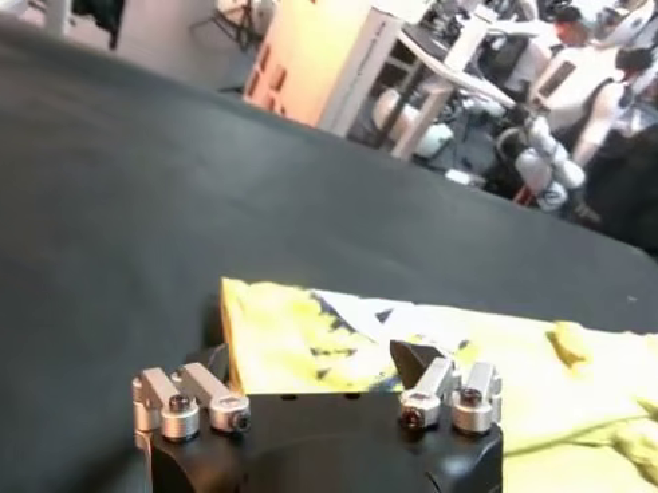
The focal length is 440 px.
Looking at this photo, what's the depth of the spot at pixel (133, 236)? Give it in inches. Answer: Roughly 12.2 in from the viewpoint.
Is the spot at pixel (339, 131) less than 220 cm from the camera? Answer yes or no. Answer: yes
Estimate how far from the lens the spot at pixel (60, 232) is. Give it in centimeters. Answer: The depth is 28.1 cm.
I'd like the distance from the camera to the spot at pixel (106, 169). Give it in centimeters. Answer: That's 34.4 cm.
